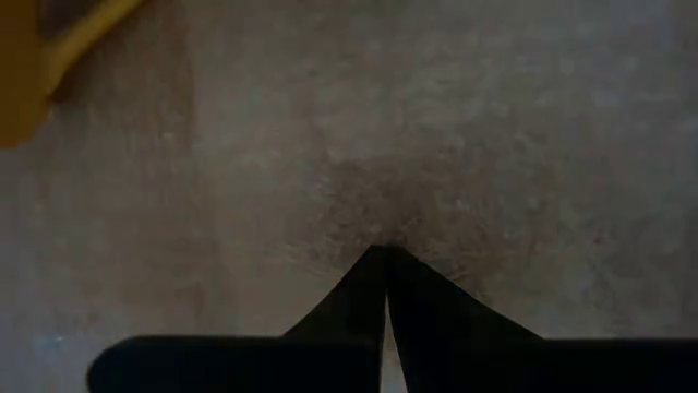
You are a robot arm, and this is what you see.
Along the viewing direction, how far away is pixel 495,246?
a. 0.171 meters b. 0.097 meters c. 0.302 meters d. 0.055 meters
b. 0.097 meters
Has pixel 56,109 got more than 0.07 meters of space between it and the camera?
a. Yes b. No
a. Yes
Estimate the depth separation of pixel 10,260 relative to pixel 334,282. Report lengths in metres.
0.026 meters.
I'd like the distance from the camera to pixel 241,278.
a. 0.115 meters b. 0.230 meters c. 0.057 meters
a. 0.115 meters
